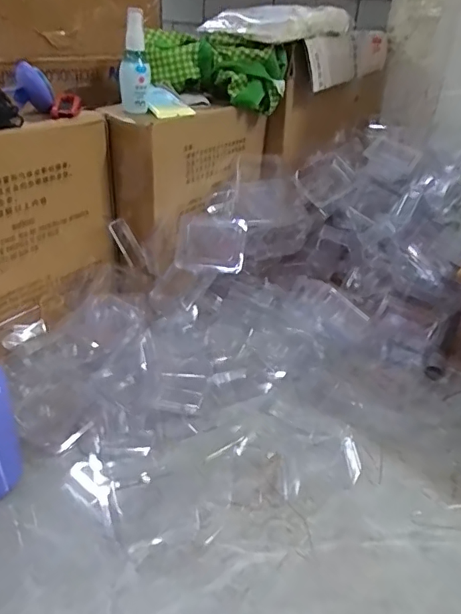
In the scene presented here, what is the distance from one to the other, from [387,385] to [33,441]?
1.353ft

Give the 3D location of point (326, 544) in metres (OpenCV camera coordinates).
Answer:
(0.083, 0.207, 0.449)

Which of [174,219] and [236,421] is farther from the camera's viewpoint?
[174,219]

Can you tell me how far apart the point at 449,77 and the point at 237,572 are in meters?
0.955

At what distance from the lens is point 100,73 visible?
847mm

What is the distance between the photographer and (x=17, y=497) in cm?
47.8

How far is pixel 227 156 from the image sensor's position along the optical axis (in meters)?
0.787

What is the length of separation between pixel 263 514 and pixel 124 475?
5.57 inches

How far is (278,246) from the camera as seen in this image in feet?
2.548

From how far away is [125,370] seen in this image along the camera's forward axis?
61.2 centimetres

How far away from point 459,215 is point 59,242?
1.958ft

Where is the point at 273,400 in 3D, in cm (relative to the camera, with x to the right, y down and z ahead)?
(5.2, 11.1, 60.7)

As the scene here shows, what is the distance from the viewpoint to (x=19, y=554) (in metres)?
0.431

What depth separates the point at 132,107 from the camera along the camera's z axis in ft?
2.167

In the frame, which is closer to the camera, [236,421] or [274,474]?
[274,474]

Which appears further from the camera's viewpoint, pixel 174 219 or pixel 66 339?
pixel 174 219

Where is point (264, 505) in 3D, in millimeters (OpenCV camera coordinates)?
(32, 186, 482)

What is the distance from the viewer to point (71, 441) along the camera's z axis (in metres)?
0.535

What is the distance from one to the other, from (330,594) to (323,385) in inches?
10.15

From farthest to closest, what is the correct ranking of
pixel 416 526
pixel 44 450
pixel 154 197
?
pixel 154 197, pixel 44 450, pixel 416 526

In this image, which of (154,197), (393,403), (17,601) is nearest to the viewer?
(17,601)

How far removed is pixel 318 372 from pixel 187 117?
14.95 inches

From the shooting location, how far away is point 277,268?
0.795m
